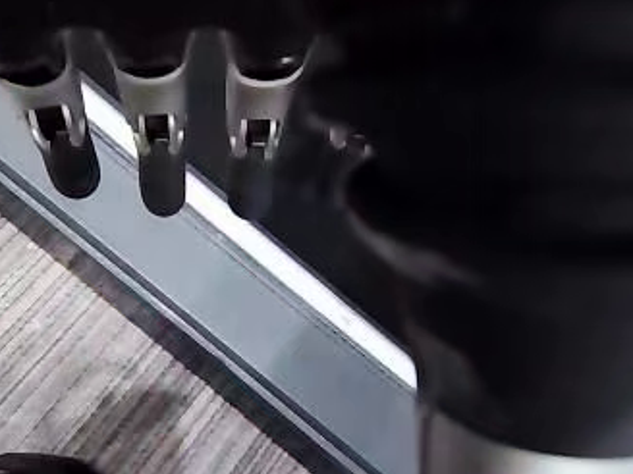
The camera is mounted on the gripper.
[INFO] pixel <269, 467> vs pixel <251, 365> closest: Pixel <251, 365>
[INFO] pixel <477, 399> observed depth: 0.08 m
[INFO] range to pixel <628, 276>: 0.06 m
[INFO] pixel <475, 305> depth estimate: 0.07 m
[INFO] less depth (pixel <16, 147> vs pixel <45, 27>): Pixel <45, 27>
[INFO] distance pixel <16, 147> to pixel <628, 276>: 0.48 m
